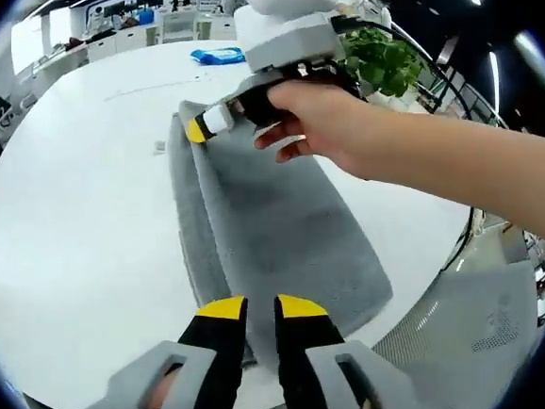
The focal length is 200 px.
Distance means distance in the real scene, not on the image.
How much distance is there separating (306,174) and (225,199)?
4.56 inches

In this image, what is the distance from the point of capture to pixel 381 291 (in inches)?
7.61

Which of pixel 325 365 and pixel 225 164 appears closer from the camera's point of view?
pixel 325 365

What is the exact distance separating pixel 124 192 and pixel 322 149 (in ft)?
0.711

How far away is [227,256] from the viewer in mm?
165

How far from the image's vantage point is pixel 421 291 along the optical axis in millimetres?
204

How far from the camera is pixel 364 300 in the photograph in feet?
0.598

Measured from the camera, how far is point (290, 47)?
9.5 centimetres

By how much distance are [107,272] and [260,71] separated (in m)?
0.220

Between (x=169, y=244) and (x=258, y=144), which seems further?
(x=258, y=144)

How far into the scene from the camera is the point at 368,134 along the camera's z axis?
10.4 cm

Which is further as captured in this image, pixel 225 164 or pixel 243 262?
pixel 225 164

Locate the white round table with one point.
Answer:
(68,212)

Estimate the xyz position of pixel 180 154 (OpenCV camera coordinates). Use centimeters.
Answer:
(-12.0, -6.6, 23.6)

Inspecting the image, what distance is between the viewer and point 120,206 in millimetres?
176

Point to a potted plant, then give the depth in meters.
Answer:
(384,61), 0.409 meters

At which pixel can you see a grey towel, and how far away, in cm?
[275, 231], 19.7 cm

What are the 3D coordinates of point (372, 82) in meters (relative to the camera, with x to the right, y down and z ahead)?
(0.299, -0.360, 0.454)

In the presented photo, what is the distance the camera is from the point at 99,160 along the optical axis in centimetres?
20.1

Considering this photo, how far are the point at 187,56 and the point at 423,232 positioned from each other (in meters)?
0.820

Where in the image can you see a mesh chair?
[483,325]
